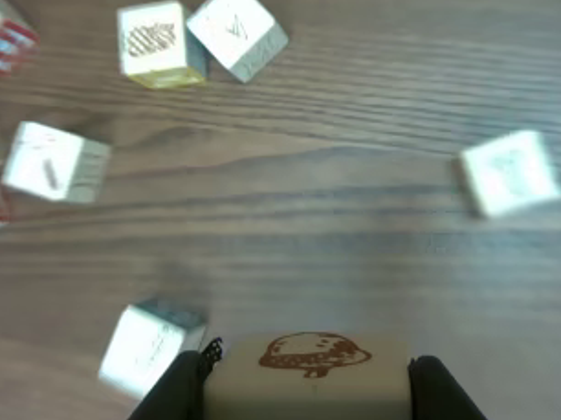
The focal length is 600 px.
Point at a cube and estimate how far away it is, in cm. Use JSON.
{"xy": [242, 35], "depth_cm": 26.3}
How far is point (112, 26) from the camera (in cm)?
30.7
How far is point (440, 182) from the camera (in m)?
0.27
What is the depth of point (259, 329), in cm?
27.9
